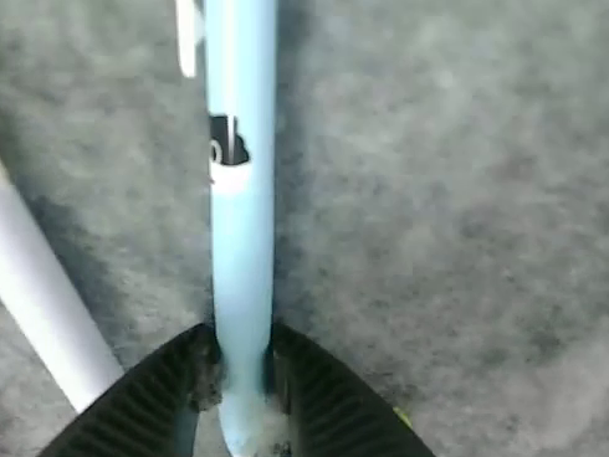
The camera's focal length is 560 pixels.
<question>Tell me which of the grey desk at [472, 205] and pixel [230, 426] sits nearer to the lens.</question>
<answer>the grey desk at [472, 205]</answer>
